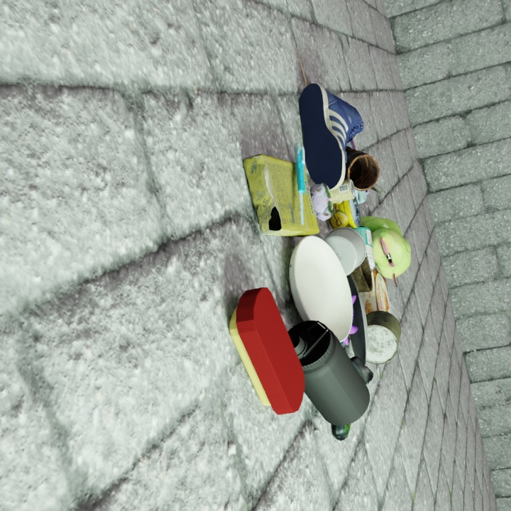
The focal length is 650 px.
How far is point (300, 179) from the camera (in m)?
1.002
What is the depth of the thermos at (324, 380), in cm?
97.6
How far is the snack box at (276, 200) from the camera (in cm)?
101.2
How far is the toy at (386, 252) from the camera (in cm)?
152.2
